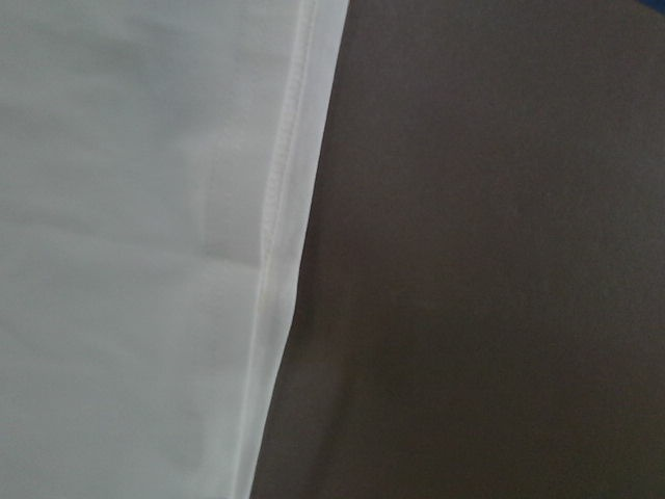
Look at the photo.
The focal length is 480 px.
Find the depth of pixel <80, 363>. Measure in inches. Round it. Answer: 6 inches
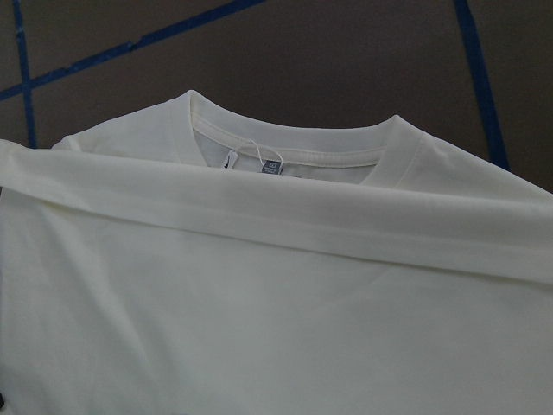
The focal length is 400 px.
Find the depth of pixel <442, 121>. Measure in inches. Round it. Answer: 11 inches
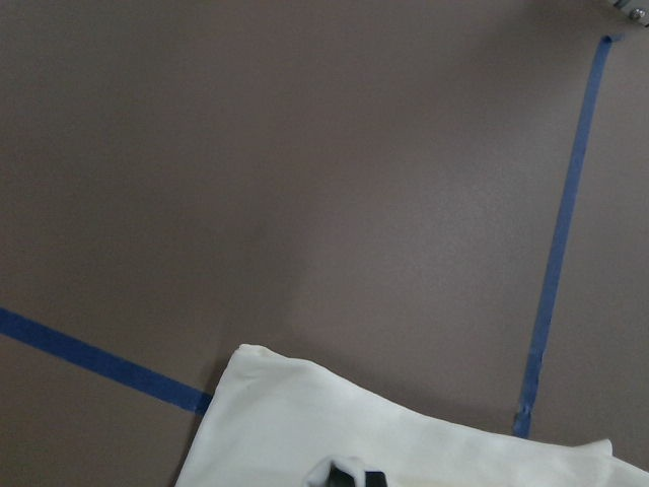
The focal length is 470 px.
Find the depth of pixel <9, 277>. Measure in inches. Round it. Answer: 8 inches
